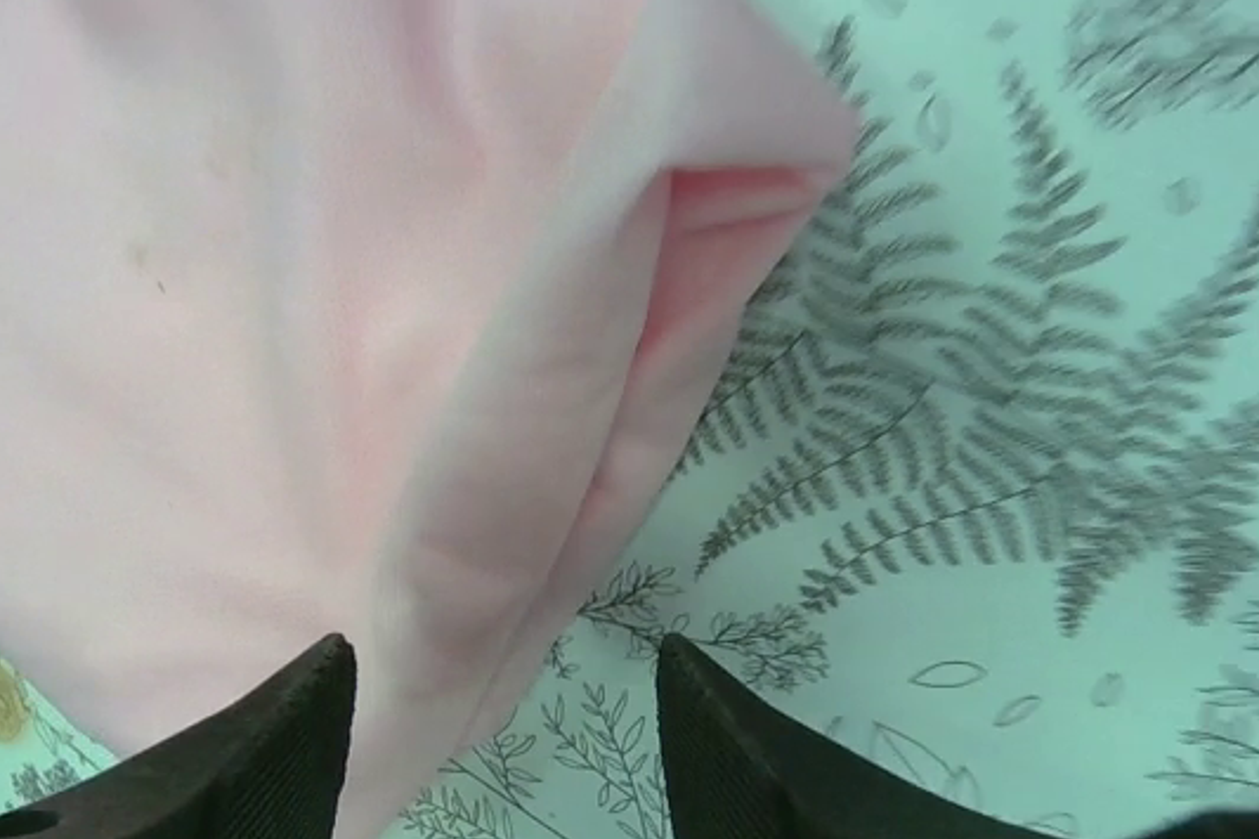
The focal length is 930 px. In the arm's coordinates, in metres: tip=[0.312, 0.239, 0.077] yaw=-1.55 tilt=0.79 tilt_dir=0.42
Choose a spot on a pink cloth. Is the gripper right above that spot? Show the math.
Pink cloth: pixel (239, 308)
Where the gripper would land: (584, 600)
Offset right in the image ≈ -0.071 m
Offset up in the image ≈ 0.059 m
Image right, in the arm's axes = (cos(yaw), sin(yaw)) = (cos(-1.55), sin(-1.55)) = (0.021, -1.000)
Image up, in the arm's axes = (-sin(yaw), cos(yaw)) = (1.000, 0.021)
Move = offset right × image right + offset up × image up = -0.071 × (0.021, -1.000) + 0.059 × (1.000, 0.021) = (0.058, 0.072) m
New position = tip + move = (0.312, 0.239) + (0.058, 0.072) = (0.370, 0.311) m
Length of the move = √(0.058² + 0.072²) = 0.092 m
Lined up (within 0.02 m)? 0.092 ≥ 0.02, so no
